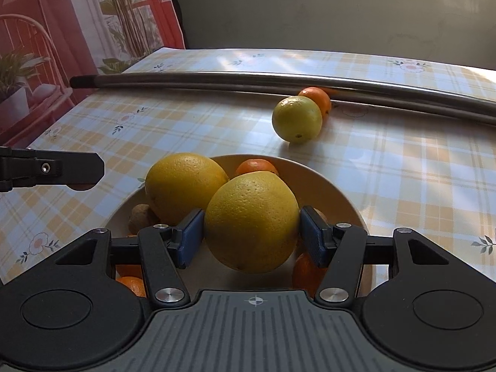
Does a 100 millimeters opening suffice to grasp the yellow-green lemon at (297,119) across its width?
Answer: yes
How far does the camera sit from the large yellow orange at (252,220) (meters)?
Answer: Roughly 0.118 meters from the viewpoint.
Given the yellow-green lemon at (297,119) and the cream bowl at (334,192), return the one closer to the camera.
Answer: Looks like the cream bowl.
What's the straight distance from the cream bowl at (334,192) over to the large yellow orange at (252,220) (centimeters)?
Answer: Somewhere around 9.1 centimeters.
